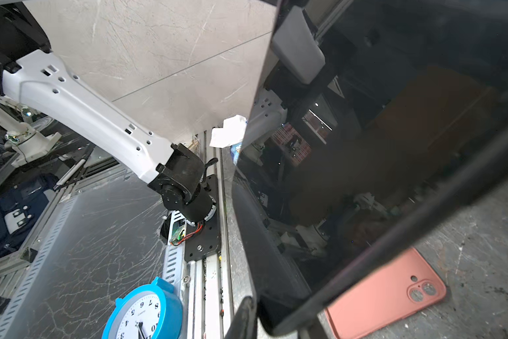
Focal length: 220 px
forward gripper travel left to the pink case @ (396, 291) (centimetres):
14
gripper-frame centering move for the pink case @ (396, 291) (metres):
0.15 to the right, 0.17 down
